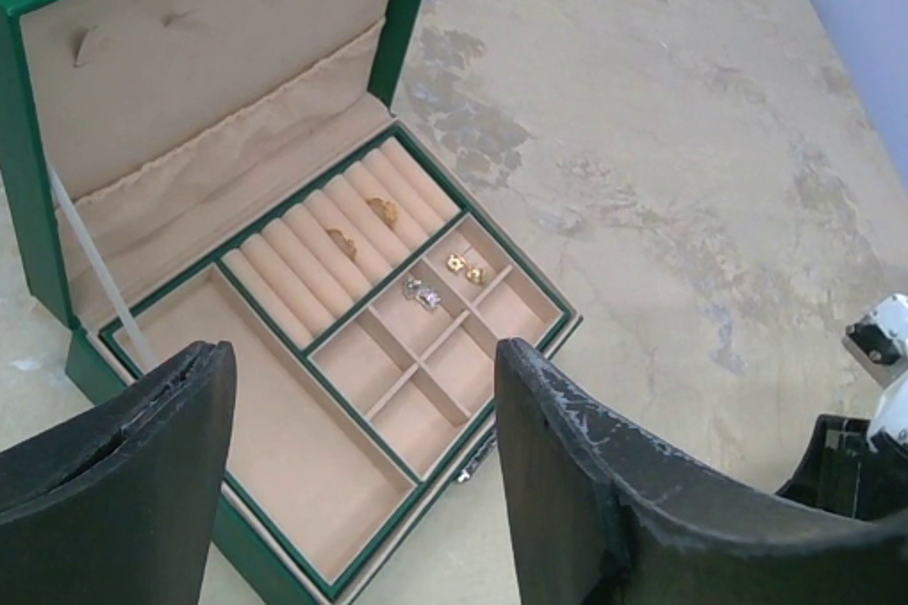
Query: Where should a highlight box go to cover the lid, right or left?
Result: left
Query: Is 'go right' good advice for getting the gripper to the lid, judging by the camera view?
Result: no
